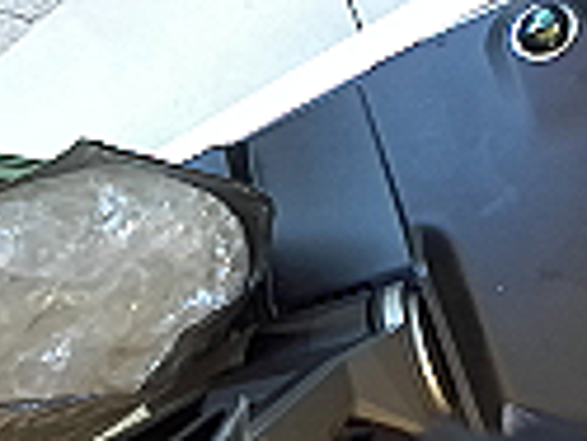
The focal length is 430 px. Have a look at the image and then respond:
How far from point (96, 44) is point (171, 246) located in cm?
91.9

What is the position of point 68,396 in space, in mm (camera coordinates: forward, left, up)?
(288, 146, -115)

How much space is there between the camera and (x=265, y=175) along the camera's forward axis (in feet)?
1.784

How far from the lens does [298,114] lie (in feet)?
1.757

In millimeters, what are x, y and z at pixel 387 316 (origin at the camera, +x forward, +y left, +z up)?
(329, -74, -76)

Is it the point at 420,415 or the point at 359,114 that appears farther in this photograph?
the point at 359,114

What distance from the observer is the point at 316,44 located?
78.6cm

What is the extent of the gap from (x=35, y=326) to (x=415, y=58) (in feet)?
1.351

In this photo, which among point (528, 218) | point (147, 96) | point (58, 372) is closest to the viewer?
point (58, 372)

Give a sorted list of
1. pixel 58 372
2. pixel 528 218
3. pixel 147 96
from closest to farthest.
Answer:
pixel 58 372 → pixel 528 218 → pixel 147 96

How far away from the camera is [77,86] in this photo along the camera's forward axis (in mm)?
1063

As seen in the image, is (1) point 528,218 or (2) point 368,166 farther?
(2) point 368,166

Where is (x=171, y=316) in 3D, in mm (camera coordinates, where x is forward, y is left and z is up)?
(327, 91, -73)

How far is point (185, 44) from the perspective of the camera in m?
0.922

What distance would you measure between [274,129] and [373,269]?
228 mm

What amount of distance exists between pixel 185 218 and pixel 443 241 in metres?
0.234

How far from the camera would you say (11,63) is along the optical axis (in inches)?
46.99

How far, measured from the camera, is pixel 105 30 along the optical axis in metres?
1.037

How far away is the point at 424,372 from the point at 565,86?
0.285m

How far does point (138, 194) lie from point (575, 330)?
0.368m

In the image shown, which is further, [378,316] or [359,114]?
[359,114]

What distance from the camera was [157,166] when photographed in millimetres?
345

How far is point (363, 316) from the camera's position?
0.339 m
